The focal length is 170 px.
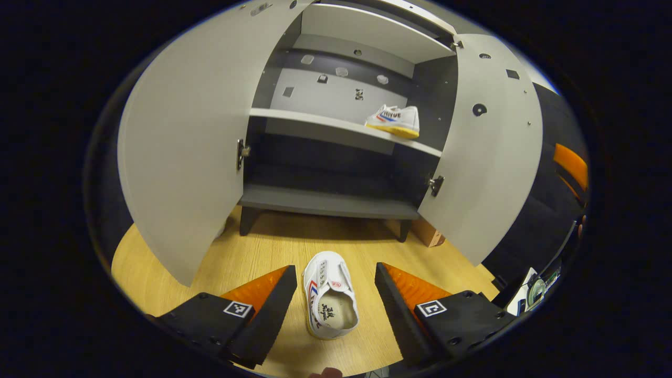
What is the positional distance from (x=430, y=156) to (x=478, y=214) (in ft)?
0.746

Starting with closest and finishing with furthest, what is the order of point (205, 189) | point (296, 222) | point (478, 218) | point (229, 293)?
1. point (229, 293)
2. point (205, 189)
3. point (478, 218)
4. point (296, 222)

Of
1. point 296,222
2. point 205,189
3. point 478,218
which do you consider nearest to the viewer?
point 205,189

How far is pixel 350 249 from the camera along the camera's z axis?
1.372 ft

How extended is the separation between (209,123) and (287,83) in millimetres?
469

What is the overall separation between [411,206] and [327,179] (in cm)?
27.3

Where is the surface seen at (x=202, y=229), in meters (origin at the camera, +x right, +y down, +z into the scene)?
(-0.164, 0.055, 0.155)

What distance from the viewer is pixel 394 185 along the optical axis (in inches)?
23.01

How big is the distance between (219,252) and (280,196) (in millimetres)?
213

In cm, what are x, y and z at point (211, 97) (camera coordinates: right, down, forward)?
(-13.3, -11.3, 11.5)

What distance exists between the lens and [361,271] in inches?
13.88

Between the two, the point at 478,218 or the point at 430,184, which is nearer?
the point at 478,218

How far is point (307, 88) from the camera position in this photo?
1.579 feet

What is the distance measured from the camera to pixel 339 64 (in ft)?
1.451

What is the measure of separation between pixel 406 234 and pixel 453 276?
0.233 meters

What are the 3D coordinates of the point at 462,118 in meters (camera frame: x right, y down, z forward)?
(0.298, -0.192, 0.276)

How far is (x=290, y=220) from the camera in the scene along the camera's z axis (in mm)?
473

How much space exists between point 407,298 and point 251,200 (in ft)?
1.089

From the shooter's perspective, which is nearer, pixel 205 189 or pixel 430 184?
pixel 205 189

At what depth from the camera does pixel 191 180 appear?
0.126 metres

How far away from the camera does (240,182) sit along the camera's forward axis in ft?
0.958

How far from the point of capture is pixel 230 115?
0.589 feet

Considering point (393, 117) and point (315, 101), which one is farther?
point (315, 101)
